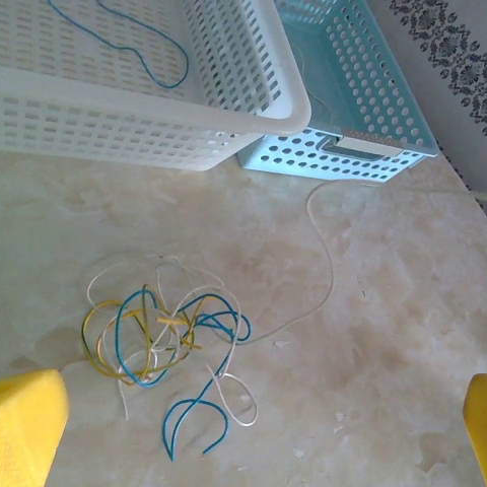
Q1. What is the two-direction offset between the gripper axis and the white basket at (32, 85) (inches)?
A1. left: 4.4; up: 2.3

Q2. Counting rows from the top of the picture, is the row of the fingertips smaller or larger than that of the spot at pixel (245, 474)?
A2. smaller

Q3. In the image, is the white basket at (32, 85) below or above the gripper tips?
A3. above

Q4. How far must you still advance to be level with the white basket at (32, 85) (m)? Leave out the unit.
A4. 0.132

